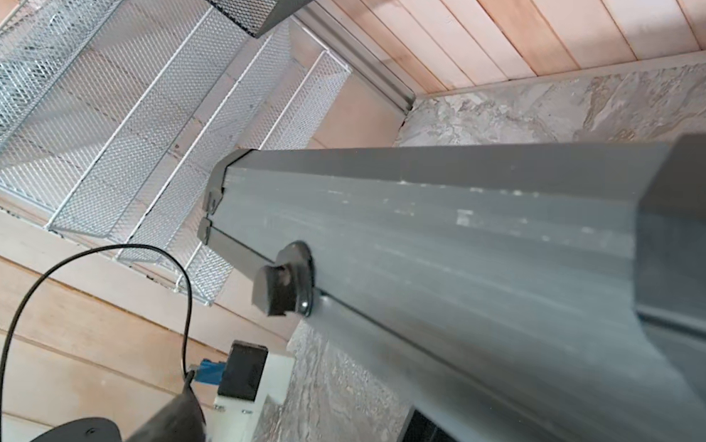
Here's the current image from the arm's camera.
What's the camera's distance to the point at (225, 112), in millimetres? Around 599 millimetres.
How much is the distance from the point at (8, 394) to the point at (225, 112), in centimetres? Around 37.2 centimetres.
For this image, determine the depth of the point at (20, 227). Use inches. Around 24.5 inches.
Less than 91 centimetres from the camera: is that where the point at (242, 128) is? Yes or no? Yes.
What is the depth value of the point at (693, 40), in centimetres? Around 36.7 centimetres.
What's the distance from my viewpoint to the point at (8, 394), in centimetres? Around 64.1 centimetres.
